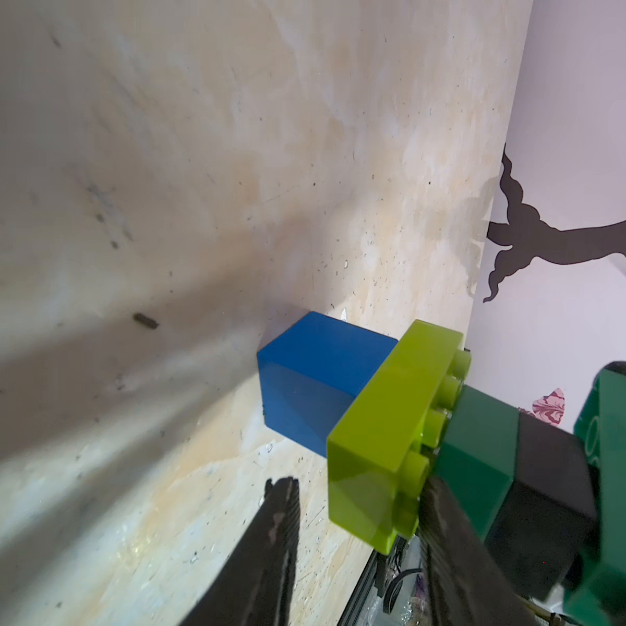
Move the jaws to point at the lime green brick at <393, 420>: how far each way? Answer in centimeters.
1.0 centimetres right, 2.0 centimetres up
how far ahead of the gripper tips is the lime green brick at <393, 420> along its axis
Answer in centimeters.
0.7 centimetres
